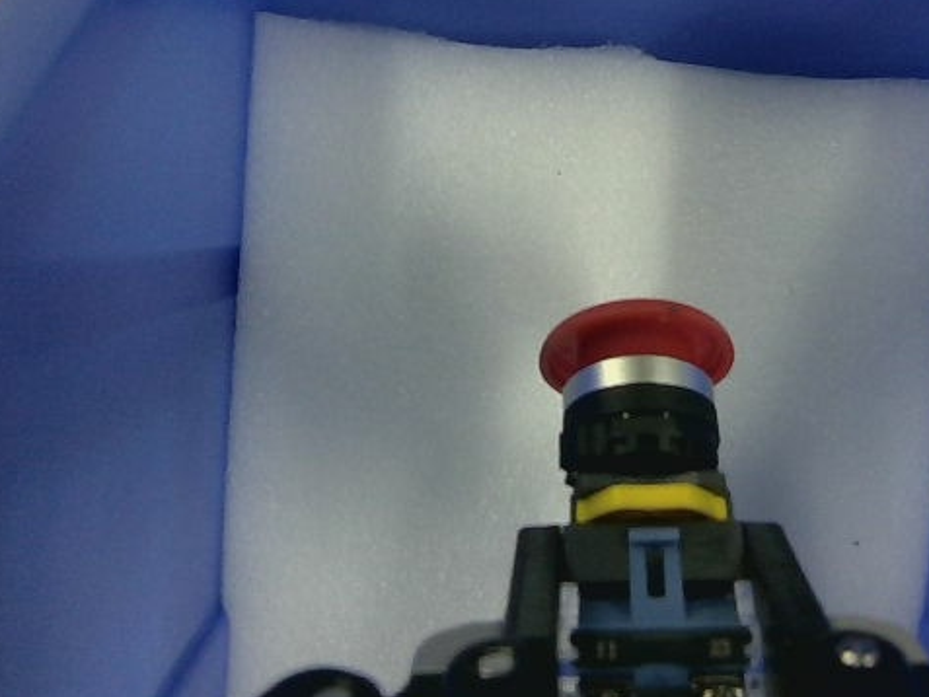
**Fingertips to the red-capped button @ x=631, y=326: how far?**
4.6 centimetres

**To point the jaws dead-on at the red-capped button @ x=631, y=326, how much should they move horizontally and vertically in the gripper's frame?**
0.3 centimetres to the left, then 4.5 centimetres up

